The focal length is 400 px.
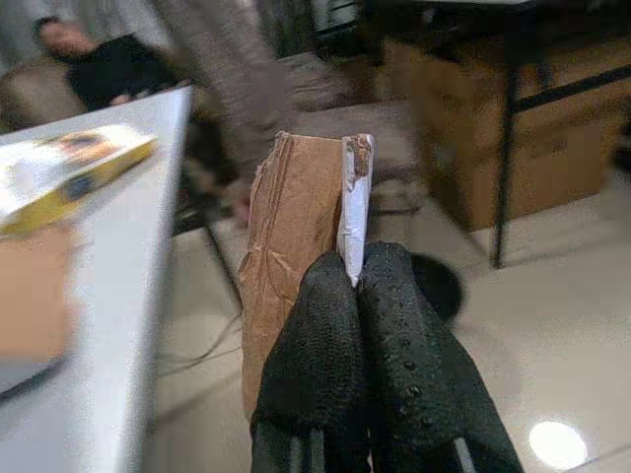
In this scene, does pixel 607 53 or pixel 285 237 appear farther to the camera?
pixel 607 53

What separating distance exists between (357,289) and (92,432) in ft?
0.59

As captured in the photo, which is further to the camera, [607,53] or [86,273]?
[607,53]

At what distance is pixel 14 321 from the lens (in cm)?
25.5

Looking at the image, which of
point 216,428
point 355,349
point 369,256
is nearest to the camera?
point 355,349

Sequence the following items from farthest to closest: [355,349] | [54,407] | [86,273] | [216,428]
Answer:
[216,428]
[86,273]
[54,407]
[355,349]

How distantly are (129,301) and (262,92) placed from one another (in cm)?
93.1

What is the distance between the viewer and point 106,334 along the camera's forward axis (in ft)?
0.79

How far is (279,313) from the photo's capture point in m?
0.12

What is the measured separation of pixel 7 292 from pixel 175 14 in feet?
2.56

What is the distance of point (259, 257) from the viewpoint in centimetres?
11.6

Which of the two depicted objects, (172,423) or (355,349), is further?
(172,423)

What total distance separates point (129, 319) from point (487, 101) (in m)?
1.00

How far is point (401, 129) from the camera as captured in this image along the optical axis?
1.01 meters

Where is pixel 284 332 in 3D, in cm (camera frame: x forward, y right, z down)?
(7.0, -0.6, 1.7)

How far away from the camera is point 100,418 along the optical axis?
0.643 feet

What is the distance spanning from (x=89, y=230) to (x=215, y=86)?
666 mm

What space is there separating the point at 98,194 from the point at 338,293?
401 mm

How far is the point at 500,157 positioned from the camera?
3.082 ft

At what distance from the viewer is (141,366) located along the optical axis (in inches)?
8.81

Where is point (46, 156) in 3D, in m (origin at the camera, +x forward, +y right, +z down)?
(0.363, -0.247, -0.071)

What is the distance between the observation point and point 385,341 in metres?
0.06

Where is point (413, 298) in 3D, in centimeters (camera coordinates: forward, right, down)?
(7.1, 1.6, 1.1)
